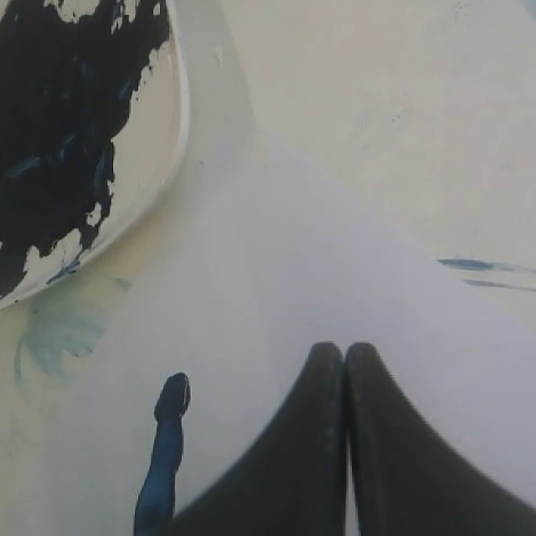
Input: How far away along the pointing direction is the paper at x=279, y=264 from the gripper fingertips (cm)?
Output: 12.3
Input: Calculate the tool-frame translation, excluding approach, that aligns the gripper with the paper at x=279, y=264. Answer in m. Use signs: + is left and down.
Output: (0.023, 0.023)
